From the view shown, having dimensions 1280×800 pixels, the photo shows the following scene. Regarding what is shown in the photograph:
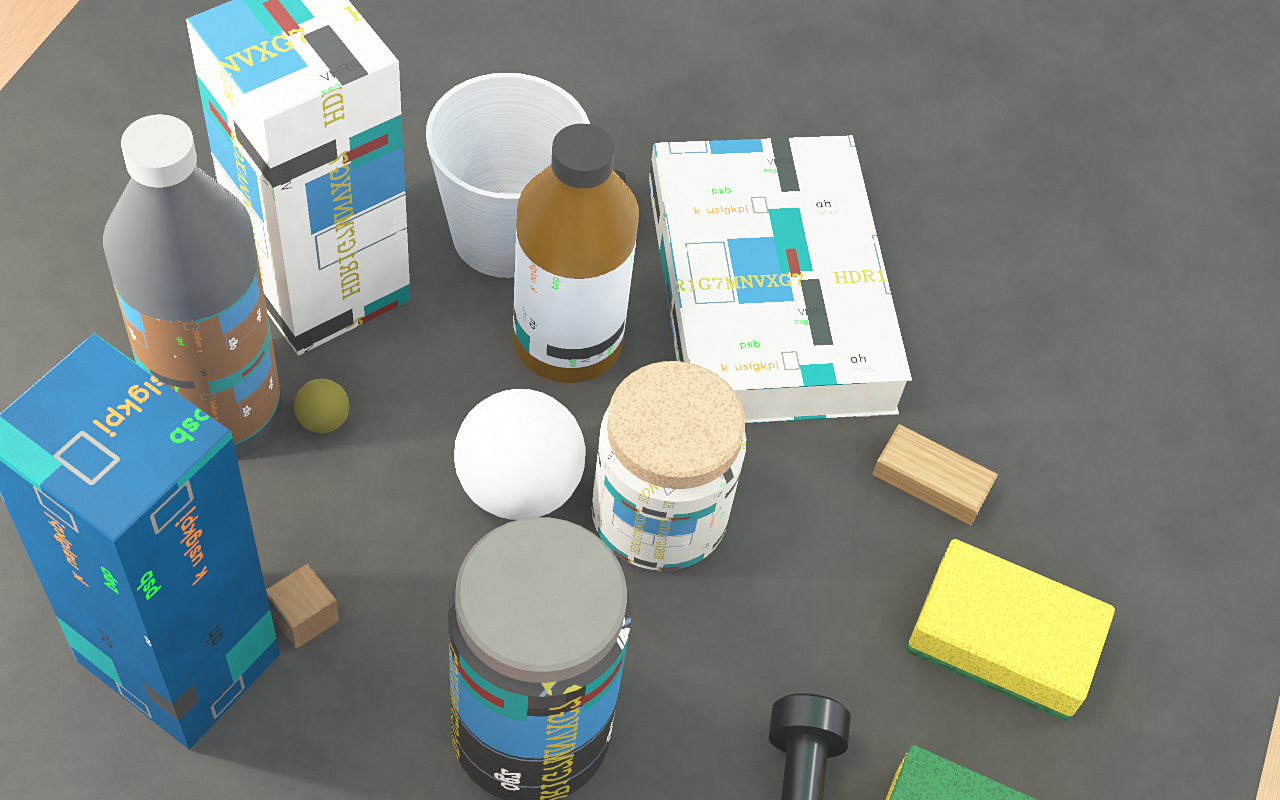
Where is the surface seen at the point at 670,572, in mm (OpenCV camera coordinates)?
(16, 89, 896)

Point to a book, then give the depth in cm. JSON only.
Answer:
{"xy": [778, 275], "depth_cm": 96.2}

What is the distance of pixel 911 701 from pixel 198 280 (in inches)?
15.75

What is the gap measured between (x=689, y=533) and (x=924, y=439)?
154mm

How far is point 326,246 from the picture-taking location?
2.918ft

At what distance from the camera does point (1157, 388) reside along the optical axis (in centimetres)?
98.4

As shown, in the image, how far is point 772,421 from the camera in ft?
3.117

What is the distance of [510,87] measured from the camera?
0.961 m

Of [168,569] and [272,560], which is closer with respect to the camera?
[168,569]

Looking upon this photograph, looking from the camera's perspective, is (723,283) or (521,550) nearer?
(521,550)

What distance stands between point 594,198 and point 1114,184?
38.2 centimetres

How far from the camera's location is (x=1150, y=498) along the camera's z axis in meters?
0.944

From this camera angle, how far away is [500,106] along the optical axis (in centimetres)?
97.0

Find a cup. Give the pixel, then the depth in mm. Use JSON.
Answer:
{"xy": [495, 156], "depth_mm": 996}

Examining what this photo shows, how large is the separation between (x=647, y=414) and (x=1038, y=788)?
264 mm

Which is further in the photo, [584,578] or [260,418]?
[260,418]

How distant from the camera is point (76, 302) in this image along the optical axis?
95.6cm

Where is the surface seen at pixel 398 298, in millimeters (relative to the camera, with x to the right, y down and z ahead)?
(-134, -56, 966)

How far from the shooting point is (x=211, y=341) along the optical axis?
0.820 metres
